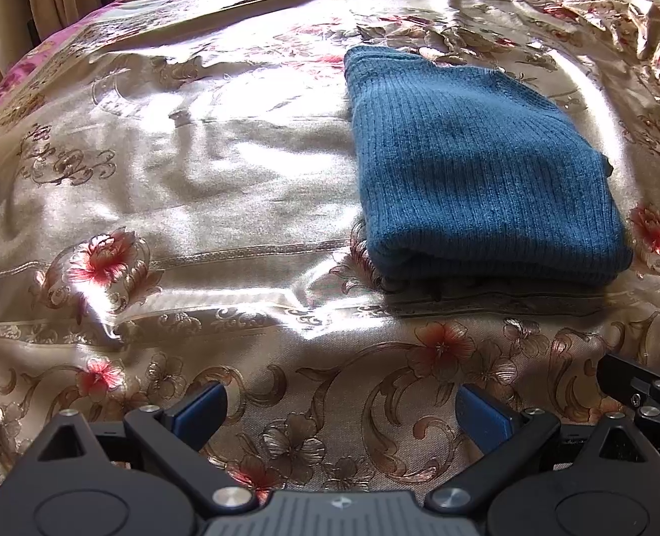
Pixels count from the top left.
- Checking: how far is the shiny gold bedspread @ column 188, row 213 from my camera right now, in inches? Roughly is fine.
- 10 inches
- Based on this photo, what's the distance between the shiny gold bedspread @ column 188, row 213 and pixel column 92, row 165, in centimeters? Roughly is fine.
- 14 centimeters
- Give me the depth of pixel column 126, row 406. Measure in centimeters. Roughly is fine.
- 16 centimeters
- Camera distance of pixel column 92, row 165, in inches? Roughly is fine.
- 11 inches
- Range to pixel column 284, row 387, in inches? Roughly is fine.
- 6 inches
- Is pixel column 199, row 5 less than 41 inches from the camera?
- Yep
